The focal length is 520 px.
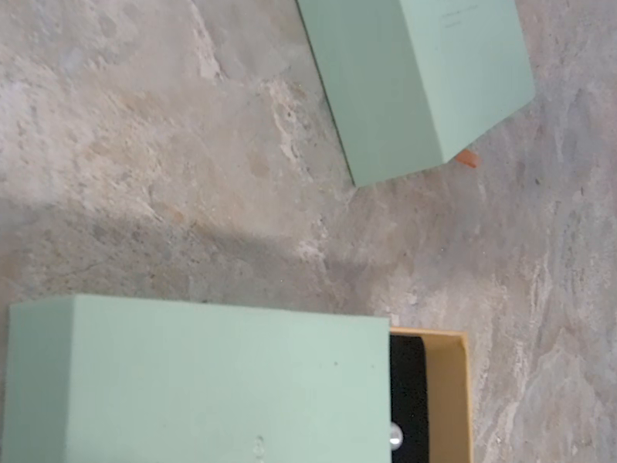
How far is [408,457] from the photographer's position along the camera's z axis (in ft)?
0.579

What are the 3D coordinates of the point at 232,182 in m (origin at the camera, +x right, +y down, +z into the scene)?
(-0.023, -0.013, 0.153)

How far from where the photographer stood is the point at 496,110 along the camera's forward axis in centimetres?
21.3

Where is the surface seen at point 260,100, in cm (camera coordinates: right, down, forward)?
(-1.6, -3.8, 16.7)

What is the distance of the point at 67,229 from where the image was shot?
114 millimetres

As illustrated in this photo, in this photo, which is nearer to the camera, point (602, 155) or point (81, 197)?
point (81, 197)

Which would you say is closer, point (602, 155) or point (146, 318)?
point (146, 318)

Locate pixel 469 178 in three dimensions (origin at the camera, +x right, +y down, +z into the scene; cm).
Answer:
(7.5, -2.4, 27.7)

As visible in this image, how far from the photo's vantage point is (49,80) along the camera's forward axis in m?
0.115

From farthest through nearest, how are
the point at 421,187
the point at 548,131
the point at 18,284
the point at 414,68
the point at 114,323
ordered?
1. the point at 548,131
2. the point at 421,187
3. the point at 414,68
4. the point at 18,284
5. the point at 114,323

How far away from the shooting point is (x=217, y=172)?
0.149 m

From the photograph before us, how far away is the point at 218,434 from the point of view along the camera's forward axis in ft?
0.310

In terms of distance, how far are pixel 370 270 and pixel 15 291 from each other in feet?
0.433

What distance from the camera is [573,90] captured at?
41.2 centimetres

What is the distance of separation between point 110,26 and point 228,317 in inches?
3.15

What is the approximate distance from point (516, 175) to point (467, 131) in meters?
0.141

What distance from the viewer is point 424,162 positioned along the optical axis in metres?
0.184

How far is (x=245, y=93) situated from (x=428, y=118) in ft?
0.196

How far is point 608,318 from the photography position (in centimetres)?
41.2

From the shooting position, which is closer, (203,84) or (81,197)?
(81,197)

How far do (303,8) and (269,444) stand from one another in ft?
0.463

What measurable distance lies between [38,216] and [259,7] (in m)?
0.102

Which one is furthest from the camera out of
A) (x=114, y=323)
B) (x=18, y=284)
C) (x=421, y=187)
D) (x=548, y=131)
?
(x=548, y=131)
